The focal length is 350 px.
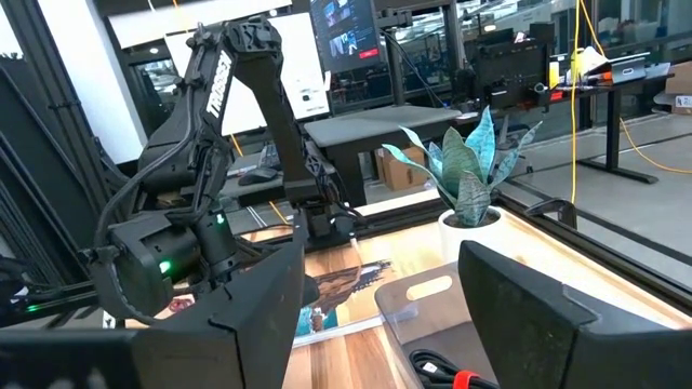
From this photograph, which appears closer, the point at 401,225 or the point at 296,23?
the point at 401,225

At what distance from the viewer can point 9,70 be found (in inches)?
88.02

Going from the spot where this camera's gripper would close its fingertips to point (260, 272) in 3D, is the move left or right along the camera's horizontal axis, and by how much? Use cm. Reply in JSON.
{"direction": "left", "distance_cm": 3.2}

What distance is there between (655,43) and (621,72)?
1995 millimetres

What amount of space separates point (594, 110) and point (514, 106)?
2062mm

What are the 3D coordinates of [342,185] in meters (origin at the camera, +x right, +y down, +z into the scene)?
(-0.033, -0.023, 1.054)

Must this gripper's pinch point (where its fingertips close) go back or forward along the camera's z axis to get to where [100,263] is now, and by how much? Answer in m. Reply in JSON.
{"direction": "forward", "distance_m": 0.158}

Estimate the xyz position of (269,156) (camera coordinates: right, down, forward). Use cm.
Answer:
(-28.7, -12.7, 120.1)

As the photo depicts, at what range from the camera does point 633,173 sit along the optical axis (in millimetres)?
2642

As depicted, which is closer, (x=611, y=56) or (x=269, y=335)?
(x=269, y=335)

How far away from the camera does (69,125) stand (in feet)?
1.84

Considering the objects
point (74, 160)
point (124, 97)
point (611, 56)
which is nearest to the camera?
point (74, 160)

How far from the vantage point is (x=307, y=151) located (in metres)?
0.63

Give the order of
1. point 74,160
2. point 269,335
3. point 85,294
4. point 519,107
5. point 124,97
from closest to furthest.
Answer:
point 269,335
point 74,160
point 85,294
point 519,107
point 124,97

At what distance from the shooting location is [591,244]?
503 mm

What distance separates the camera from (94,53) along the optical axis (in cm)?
280.0

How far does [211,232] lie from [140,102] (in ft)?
11.60

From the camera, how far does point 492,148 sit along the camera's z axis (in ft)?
1.70

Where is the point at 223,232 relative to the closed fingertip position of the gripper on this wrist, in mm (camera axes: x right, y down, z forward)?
(-134, 19, 221)

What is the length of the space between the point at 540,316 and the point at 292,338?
0.06 meters

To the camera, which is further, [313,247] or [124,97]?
[124,97]

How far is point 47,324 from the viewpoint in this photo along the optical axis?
2.000 feet

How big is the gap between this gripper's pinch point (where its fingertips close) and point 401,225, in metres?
0.60

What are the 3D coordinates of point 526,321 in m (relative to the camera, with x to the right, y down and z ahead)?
(0.035, 0.026, 0.071)

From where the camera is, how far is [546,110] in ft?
7.69

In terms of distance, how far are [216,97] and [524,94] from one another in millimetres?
2269

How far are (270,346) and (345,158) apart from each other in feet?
3.18
